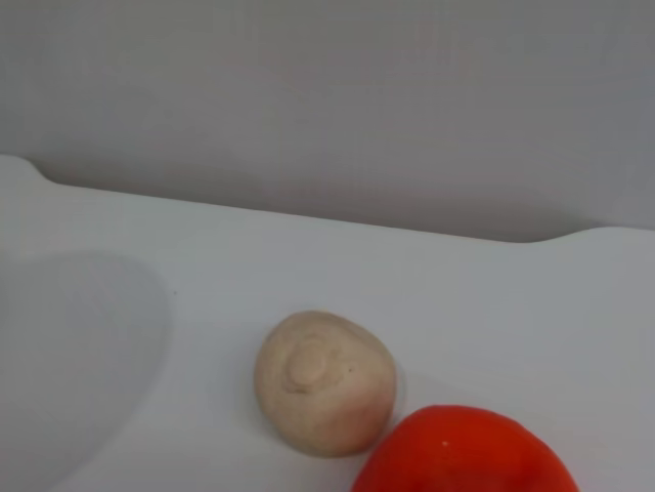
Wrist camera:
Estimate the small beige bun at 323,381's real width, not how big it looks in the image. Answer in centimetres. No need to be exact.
6 cm
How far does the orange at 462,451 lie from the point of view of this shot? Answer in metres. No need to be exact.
0.22 m
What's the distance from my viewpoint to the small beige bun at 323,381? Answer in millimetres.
247 mm
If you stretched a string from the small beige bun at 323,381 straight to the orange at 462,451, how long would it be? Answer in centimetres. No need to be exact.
6 cm
